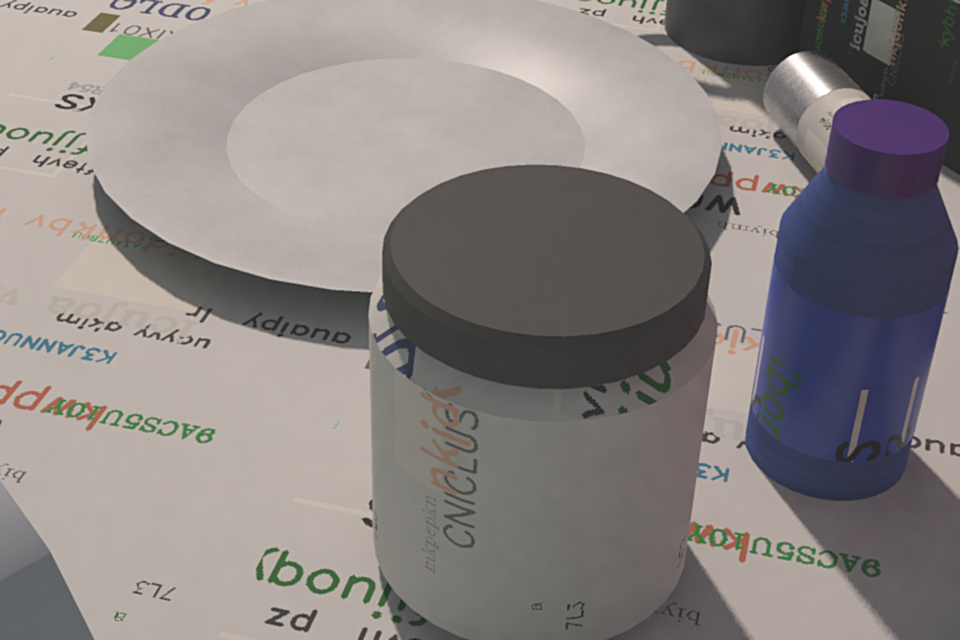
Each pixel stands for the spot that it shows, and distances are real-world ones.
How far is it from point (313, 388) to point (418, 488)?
11.8cm

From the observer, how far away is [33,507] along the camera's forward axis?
443 millimetres

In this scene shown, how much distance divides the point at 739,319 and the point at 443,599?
17.8 cm

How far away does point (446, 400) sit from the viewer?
357 millimetres

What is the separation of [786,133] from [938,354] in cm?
13.5

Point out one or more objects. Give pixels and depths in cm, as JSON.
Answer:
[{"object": "bottle", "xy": [854, 307], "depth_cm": 41.4}]

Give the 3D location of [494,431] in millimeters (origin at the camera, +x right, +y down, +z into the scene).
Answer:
(3, 25, 356)

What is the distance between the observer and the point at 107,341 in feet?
1.663

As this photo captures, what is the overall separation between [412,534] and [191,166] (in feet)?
0.780

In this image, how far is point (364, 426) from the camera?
1.560 ft

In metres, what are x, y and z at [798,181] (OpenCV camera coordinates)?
(0.123, -0.053, 0.601)

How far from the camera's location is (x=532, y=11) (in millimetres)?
689

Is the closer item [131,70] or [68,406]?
[68,406]

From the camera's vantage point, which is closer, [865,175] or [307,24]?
[865,175]

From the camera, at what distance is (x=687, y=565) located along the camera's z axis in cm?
43.0

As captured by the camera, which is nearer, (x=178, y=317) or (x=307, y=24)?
(x=178, y=317)

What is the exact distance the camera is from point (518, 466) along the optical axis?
0.360 m

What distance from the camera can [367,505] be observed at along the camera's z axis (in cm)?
44.7
